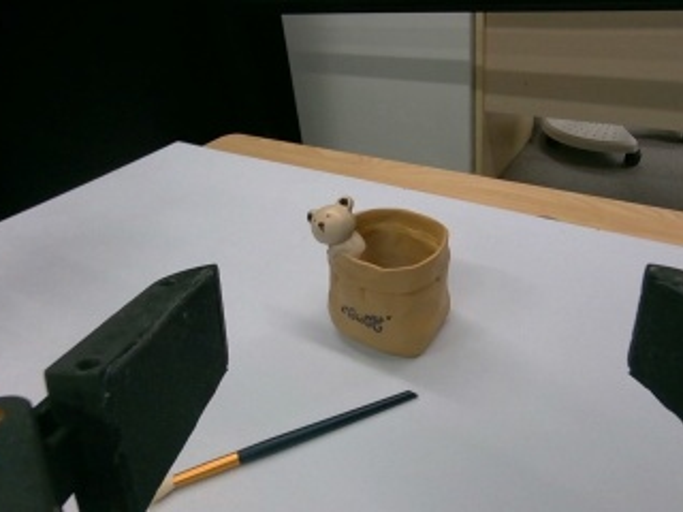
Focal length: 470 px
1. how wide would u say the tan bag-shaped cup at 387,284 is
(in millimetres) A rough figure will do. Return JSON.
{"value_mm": 74}
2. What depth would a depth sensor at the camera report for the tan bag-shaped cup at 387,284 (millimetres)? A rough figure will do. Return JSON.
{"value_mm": 273}
